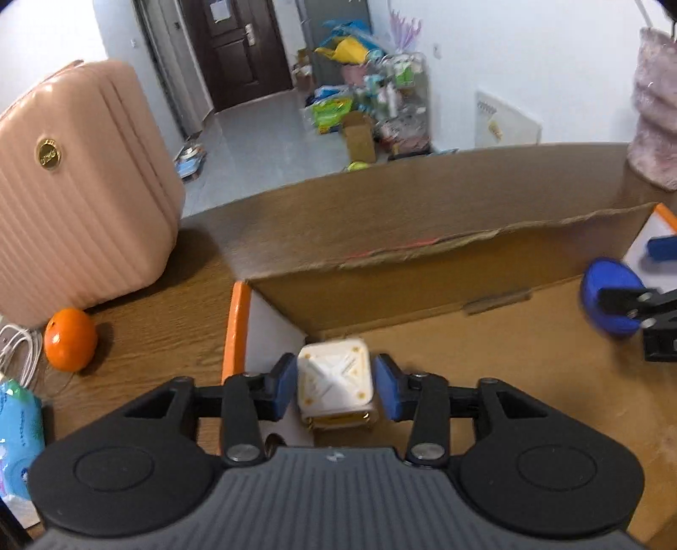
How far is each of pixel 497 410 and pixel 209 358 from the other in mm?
203

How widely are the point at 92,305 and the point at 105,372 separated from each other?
9.2 centimetres

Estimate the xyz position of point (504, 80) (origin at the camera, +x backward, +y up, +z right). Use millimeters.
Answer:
(-856, 737, 606)

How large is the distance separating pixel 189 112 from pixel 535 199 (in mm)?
3595

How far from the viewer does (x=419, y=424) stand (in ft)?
0.237

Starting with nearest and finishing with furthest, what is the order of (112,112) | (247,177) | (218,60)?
(112,112) < (247,177) < (218,60)

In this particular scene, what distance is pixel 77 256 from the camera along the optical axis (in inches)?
8.65

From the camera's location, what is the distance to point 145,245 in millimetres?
241

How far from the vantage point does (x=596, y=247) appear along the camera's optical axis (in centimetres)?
18.4

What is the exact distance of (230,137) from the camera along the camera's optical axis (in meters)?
2.794

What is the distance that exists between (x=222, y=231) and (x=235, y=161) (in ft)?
7.602

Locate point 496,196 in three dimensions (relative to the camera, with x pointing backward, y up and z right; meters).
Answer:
(-0.291, 0.091, 0.165)

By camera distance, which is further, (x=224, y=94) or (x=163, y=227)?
(x=224, y=94)

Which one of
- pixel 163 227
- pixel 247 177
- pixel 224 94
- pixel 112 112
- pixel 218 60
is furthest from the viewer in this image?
pixel 224 94

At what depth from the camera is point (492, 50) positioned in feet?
2.726

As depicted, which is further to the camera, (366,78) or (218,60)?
(218,60)

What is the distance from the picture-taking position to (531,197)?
28.1 centimetres

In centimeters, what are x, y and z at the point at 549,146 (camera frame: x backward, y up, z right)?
(-35.5, 20.1, 31.2)

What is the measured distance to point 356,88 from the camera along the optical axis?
203.2 centimetres

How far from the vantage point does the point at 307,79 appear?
287.1cm

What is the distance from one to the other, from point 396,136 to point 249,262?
175.5 centimetres

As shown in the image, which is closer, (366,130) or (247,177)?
(366,130)

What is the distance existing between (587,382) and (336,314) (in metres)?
0.177
